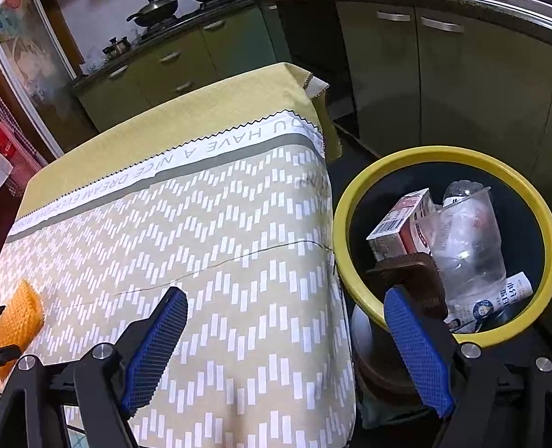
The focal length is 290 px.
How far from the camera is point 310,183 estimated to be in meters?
0.263

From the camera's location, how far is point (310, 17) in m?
1.035

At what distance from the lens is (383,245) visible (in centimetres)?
25.5

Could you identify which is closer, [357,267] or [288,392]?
[288,392]

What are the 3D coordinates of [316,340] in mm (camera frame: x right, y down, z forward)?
(24, 71, 167)

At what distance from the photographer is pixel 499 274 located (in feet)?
0.651

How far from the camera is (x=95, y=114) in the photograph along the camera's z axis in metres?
1.499

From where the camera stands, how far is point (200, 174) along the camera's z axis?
309 mm

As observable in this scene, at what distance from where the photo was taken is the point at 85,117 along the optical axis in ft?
4.851

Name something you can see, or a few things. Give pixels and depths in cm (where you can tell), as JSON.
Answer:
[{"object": "cloth-covered table", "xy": [209, 236], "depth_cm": 24.5}, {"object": "dark counter", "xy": [545, 25]}]

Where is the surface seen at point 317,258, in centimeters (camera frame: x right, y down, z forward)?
(3.0, 2.5, 20.9)

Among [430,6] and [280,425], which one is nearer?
[280,425]

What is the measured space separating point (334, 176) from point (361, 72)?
493 mm

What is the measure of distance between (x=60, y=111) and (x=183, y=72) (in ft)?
2.548

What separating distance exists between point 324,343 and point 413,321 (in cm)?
9.3

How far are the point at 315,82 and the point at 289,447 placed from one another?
0.485m

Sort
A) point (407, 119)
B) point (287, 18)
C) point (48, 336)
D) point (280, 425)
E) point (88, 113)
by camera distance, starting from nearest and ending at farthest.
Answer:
point (280, 425)
point (48, 336)
point (407, 119)
point (287, 18)
point (88, 113)

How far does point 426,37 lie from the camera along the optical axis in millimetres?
562
